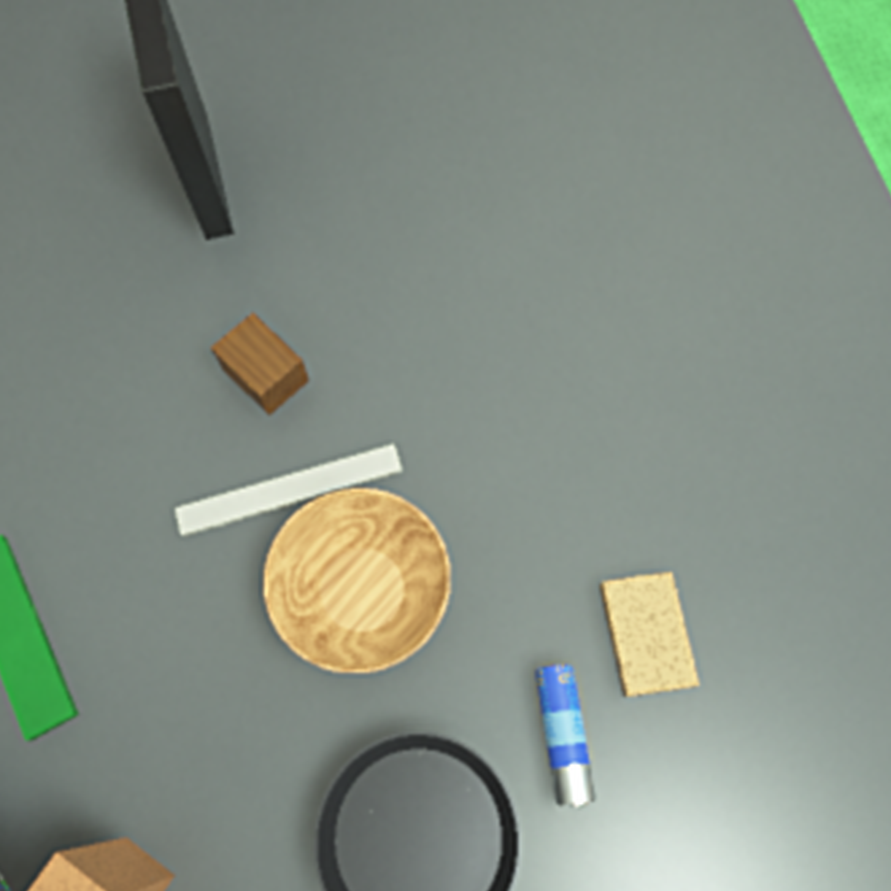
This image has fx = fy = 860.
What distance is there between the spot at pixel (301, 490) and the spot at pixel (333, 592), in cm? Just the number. 7
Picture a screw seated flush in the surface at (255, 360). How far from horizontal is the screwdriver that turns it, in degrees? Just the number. 90
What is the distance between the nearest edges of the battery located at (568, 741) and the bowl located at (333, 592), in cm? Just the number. 6
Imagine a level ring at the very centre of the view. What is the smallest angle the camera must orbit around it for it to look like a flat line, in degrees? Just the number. 69
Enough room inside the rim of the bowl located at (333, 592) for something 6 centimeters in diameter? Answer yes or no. Yes
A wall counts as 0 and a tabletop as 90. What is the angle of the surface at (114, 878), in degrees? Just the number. 0
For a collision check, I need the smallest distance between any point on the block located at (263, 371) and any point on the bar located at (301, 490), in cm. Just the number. 4
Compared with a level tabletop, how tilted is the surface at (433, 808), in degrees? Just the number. 0
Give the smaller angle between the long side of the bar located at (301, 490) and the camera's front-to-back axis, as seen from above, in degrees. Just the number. 70
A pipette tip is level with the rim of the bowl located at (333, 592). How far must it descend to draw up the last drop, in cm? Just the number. 3
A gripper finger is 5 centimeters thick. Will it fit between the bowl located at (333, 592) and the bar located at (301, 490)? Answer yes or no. No
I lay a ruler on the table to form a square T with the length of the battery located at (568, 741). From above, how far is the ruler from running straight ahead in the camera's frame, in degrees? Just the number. 83
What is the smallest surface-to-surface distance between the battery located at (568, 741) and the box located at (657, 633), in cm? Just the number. 3
